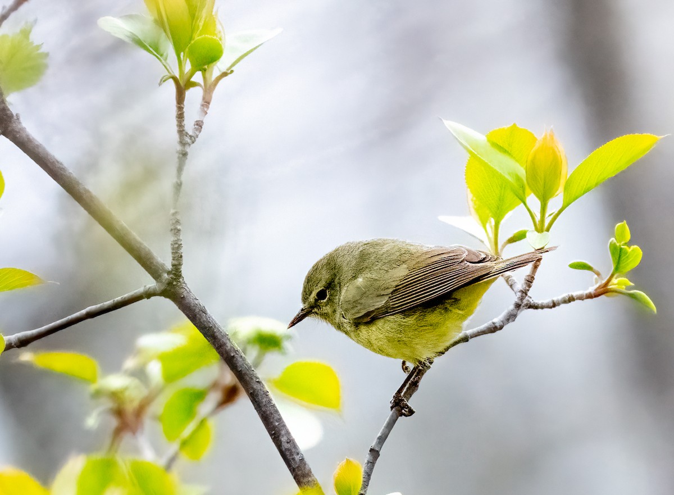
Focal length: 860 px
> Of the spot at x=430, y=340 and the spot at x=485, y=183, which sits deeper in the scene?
the spot at x=430, y=340
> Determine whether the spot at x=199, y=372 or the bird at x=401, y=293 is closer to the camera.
the spot at x=199, y=372
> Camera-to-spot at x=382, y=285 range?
about 36.2cm
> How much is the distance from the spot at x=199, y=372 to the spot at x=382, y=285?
about 12.8cm
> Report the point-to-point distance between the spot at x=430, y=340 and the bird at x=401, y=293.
about 3.1cm
